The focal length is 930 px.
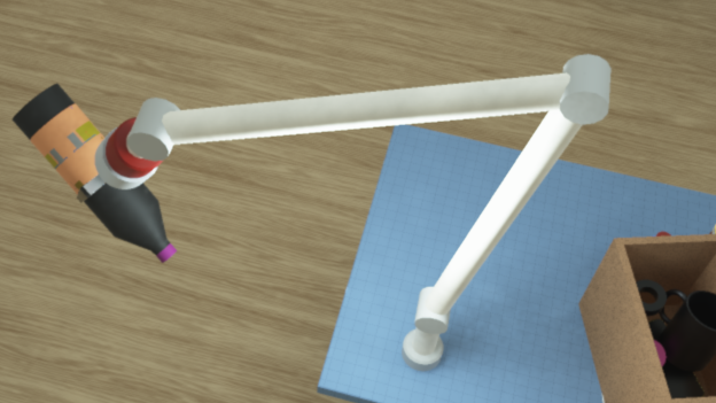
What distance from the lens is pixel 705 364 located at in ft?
5.122

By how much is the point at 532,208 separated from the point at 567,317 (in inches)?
9.68

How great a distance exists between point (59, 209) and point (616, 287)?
6.130 feet

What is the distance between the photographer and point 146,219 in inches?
54.98

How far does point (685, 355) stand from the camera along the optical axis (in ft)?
5.074

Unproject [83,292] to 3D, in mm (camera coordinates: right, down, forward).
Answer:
(-802, 264, 2677)

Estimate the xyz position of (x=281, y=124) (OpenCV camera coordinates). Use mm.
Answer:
(-91, -92, 1108)

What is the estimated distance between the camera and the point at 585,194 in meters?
1.889

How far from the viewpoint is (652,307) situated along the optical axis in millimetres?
1565

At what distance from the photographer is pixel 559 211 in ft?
6.099

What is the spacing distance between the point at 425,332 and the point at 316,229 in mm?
1367

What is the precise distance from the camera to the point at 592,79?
1044 mm

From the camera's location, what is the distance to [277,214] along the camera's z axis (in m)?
2.890

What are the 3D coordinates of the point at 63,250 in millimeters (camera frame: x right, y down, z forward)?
(-884, 148, 2754)

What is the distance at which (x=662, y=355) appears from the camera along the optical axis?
1.562m

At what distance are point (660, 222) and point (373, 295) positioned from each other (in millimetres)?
600

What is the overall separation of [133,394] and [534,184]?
1650 millimetres
